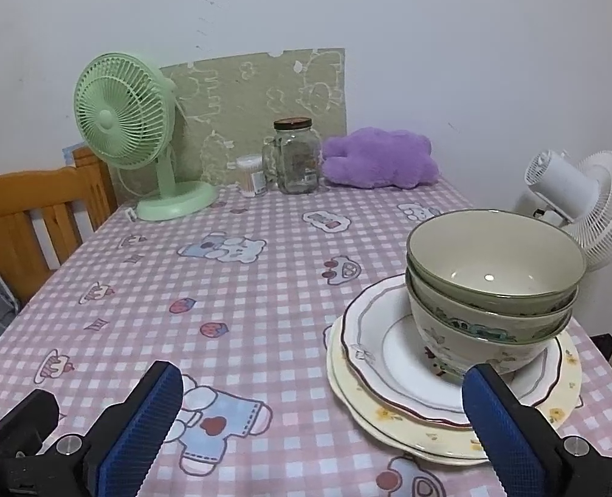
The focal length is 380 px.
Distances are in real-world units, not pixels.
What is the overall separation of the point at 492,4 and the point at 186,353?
0.869m

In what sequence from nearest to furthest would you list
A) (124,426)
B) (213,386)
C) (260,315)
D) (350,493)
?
1. (124,426)
2. (350,493)
3. (213,386)
4. (260,315)

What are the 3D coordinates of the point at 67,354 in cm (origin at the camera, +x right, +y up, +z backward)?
(-26.8, -11.4, -34.4)

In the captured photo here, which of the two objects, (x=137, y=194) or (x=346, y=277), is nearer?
(x=346, y=277)

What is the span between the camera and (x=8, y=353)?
13.38 inches

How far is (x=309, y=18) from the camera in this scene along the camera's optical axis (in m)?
0.653

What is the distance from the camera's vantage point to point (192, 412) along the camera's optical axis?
279mm

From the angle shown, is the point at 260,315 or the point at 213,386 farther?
the point at 260,315

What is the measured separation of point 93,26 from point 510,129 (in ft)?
3.218

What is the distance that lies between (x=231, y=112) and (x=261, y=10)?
22.7 centimetres

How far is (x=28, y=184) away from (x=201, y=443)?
880 mm

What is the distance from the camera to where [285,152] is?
68.3 cm

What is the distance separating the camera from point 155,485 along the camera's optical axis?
0.705 ft

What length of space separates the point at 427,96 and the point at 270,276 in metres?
0.540

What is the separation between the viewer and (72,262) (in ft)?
1.756

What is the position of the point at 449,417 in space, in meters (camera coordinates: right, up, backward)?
(0.086, -0.102, -0.199)

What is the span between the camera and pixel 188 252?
0.535 meters

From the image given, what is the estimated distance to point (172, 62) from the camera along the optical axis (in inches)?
27.06

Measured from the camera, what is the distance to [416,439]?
0.654 ft

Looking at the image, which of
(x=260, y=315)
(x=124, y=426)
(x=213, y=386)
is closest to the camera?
(x=124, y=426)

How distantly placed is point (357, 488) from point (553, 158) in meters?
0.693

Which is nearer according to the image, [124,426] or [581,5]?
[124,426]

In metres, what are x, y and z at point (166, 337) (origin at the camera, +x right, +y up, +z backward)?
(-0.148, -0.092, -0.367)
